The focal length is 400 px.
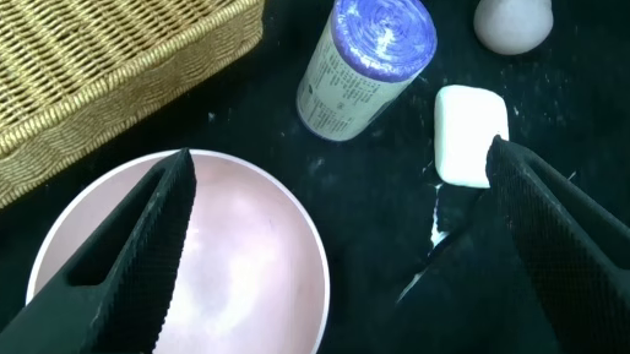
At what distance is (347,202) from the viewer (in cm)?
31.1

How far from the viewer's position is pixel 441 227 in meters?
0.324

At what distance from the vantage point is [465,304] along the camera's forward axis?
12.30 inches

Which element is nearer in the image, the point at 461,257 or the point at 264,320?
the point at 264,320

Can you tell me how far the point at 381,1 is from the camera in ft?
0.741

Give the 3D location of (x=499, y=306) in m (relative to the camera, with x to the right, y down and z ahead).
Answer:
(0.147, 0.104, 0.318)

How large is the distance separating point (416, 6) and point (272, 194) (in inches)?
5.50

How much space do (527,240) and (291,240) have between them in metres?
0.167

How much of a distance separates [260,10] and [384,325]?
9.81 inches

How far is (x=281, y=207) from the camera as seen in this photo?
0.243 meters

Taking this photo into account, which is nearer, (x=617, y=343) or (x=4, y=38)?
(x=617, y=343)

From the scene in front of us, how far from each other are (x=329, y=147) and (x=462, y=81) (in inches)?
5.86

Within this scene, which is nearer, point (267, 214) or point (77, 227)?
point (77, 227)

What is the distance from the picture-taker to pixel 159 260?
90mm

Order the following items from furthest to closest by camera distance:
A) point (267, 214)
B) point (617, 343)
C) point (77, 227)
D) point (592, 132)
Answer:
point (592, 132) → point (267, 214) → point (77, 227) → point (617, 343)

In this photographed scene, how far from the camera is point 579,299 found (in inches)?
3.24

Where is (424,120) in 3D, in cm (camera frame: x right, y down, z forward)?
(9.6, -4.9, 34.7)

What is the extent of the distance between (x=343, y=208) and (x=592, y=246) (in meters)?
0.232

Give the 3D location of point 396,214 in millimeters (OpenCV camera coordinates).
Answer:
(65, 30, 318)

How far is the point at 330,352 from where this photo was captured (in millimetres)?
280

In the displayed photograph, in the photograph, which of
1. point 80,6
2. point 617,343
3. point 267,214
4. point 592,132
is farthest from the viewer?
point 592,132

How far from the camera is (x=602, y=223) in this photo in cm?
8.6

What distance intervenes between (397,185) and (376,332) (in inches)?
4.49
